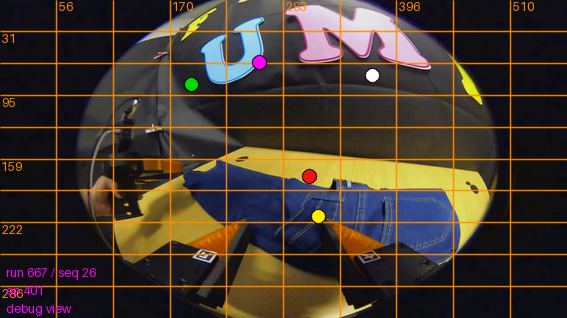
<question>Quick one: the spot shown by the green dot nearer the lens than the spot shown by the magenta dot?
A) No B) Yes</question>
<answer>A</answer>
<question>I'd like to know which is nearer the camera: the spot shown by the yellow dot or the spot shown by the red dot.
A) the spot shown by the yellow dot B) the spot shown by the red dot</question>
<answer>A</answer>
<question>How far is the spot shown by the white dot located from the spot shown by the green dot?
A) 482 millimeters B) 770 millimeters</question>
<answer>B</answer>
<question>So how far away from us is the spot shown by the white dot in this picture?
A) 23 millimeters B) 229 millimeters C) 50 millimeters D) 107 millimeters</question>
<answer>B</answer>
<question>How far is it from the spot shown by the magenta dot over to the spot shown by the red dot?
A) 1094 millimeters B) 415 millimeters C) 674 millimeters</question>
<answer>B</answer>
